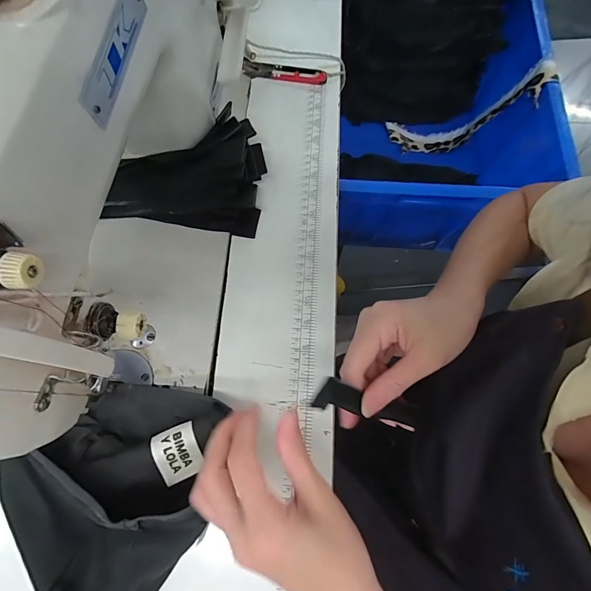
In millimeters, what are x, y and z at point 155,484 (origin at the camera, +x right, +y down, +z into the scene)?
(-113, 153, 281)

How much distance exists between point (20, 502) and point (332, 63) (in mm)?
557

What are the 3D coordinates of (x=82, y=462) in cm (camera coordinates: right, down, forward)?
(-17.0, 13.3, 27.7)

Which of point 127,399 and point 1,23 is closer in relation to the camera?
point 1,23

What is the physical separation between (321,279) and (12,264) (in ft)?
0.862

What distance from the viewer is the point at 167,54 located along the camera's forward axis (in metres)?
0.291

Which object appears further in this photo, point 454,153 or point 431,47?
point 454,153

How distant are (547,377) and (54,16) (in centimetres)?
37.5

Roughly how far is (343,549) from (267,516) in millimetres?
51

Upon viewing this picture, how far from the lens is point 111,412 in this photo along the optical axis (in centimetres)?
31.2

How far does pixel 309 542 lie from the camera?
19.1 cm

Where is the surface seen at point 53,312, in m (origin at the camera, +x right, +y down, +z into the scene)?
(-0.117, 0.008, 0.168)

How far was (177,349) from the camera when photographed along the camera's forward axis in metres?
0.334

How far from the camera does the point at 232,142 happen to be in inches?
14.44

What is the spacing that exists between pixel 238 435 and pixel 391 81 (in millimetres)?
706

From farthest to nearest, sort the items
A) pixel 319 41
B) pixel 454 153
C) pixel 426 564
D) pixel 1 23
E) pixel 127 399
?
1. pixel 454 153
2. pixel 319 41
3. pixel 426 564
4. pixel 127 399
5. pixel 1 23

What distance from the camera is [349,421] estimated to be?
23.9 cm

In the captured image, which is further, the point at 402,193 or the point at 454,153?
the point at 454,153

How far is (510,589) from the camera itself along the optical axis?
244 mm

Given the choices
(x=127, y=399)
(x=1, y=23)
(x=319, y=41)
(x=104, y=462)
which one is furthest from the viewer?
(x=319, y=41)

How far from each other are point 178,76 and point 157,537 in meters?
0.386

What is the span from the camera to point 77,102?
0.183 m

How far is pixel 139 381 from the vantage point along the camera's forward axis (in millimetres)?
324
